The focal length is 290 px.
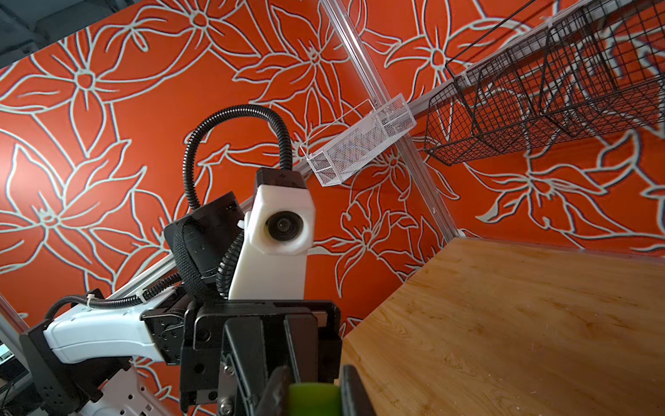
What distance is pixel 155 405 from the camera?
0.402m

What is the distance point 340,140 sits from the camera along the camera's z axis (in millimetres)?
660

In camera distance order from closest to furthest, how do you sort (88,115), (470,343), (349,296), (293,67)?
(470,343), (88,115), (293,67), (349,296)

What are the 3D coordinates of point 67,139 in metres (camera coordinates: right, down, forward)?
(-0.593, -0.141, 0.612)

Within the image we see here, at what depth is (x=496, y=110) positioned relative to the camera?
0.602 meters

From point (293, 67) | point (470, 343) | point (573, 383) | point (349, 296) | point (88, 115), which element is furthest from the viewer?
point (349, 296)

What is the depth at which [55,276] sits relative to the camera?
60.1 centimetres

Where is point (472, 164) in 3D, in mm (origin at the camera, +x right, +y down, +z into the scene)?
(351, -100, 757)

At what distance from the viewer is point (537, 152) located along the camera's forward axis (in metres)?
0.603

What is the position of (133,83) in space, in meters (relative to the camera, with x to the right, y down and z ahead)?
(-0.468, -0.270, 0.658)

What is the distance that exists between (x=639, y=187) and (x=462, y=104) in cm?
31.3

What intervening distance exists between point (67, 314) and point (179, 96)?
51.3 cm

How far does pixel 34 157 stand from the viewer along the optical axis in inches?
23.27

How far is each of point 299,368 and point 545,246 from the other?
725mm

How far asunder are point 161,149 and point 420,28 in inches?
25.45

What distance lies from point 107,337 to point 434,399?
503 mm

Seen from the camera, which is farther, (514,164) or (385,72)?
(385,72)

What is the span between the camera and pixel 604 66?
16.68 inches

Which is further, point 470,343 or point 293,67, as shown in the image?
point 293,67

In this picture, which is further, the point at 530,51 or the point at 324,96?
the point at 324,96

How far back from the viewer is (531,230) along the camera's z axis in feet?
2.316

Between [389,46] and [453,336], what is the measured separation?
25.64 inches

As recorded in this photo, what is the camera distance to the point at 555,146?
57.2 centimetres
